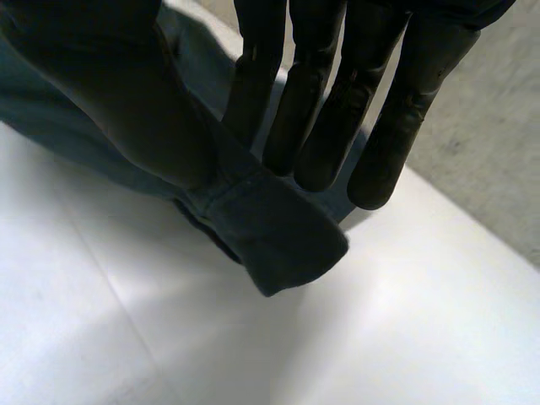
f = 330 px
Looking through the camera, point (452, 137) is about 54.0 cm away.
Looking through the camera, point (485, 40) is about 49.0 cm away.
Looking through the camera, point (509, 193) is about 50.4 cm away.
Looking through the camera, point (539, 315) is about 39.4 cm away.
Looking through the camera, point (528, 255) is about 50.1 cm away.
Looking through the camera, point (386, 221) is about 43.2 cm away.
